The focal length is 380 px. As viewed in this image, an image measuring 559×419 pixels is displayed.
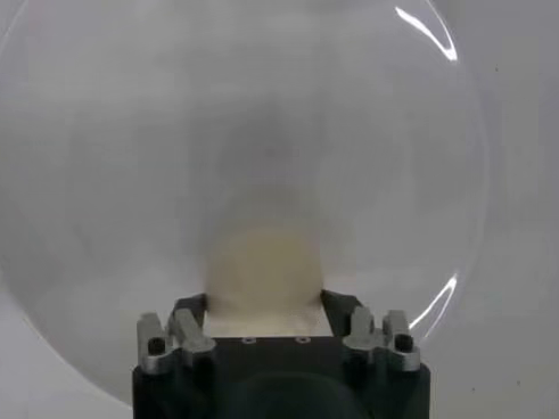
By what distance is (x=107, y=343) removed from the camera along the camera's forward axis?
212mm

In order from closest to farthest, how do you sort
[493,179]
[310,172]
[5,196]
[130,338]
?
[5,196] → [130,338] → [310,172] → [493,179]

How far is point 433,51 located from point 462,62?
0.03 m

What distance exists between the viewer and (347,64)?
25.6 cm

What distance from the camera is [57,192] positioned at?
203 mm

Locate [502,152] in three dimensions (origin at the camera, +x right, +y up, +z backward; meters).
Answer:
(0.170, 0.044, -0.301)

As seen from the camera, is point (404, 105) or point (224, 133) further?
point (404, 105)

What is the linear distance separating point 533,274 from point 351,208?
0.17m

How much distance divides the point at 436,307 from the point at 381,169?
109mm

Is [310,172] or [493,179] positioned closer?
[310,172]

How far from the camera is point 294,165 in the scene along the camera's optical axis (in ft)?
0.82

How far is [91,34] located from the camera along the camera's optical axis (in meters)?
0.20

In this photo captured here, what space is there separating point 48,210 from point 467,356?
31.6 cm

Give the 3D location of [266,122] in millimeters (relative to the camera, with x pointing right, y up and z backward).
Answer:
(-8, 56, -244)

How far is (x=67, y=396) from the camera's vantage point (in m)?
0.22

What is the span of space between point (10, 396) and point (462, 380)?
319 millimetres

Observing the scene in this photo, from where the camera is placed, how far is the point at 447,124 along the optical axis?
0.27 m

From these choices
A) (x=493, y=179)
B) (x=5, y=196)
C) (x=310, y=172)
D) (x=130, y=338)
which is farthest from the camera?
(x=493, y=179)

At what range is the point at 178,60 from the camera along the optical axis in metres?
0.22

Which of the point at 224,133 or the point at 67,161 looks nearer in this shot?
the point at 67,161

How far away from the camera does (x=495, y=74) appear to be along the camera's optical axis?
0.30 m

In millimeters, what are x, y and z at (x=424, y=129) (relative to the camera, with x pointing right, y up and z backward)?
(100, 56, -270)

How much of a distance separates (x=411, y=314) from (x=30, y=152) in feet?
0.88
